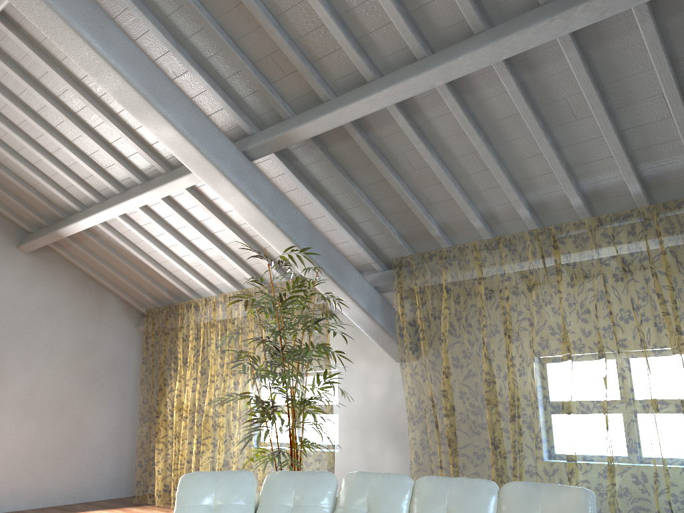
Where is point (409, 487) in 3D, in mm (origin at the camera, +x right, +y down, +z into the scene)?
(361, 1233, 3155)

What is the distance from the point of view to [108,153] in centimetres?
584

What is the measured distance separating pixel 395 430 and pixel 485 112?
367 centimetres

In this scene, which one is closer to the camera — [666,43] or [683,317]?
[666,43]

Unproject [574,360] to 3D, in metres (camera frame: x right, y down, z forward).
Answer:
(3.99, 1.78, 10.15)

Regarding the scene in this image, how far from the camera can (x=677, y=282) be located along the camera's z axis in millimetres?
9510

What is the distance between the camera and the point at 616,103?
12.8 feet

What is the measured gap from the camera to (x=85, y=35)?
13.1 feet

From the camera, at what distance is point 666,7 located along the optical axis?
11.0 ft

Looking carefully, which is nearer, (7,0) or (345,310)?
(7,0)

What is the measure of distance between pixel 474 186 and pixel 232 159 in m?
2.00

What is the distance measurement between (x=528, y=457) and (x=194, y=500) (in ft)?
26.5

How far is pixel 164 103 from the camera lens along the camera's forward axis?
4399 mm

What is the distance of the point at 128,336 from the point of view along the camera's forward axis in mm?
8741

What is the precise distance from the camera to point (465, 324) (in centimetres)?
1155

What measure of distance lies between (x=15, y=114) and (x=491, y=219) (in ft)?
15.5

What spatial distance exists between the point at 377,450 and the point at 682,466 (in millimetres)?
5186

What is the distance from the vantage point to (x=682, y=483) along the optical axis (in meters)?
8.59

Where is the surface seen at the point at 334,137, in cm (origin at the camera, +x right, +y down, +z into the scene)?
(-6, -98, 489)

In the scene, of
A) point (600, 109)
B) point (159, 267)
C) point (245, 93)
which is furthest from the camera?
point (159, 267)

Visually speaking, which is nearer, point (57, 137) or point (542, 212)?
point (542, 212)

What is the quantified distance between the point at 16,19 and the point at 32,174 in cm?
215

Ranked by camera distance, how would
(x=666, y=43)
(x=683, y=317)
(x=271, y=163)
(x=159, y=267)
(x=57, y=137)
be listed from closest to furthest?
(x=666, y=43) → (x=271, y=163) → (x=57, y=137) → (x=159, y=267) → (x=683, y=317)
